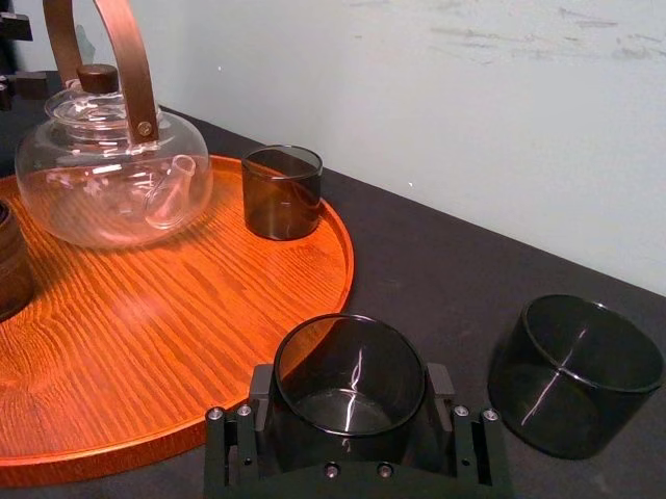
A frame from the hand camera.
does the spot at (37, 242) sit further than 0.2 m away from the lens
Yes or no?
Yes.
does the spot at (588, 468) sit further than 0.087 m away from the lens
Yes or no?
Yes.
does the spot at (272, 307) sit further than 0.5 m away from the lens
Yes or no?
No.
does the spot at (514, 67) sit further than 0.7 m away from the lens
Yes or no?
No.
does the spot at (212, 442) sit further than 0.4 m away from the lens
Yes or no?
No.
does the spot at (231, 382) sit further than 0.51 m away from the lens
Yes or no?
No.
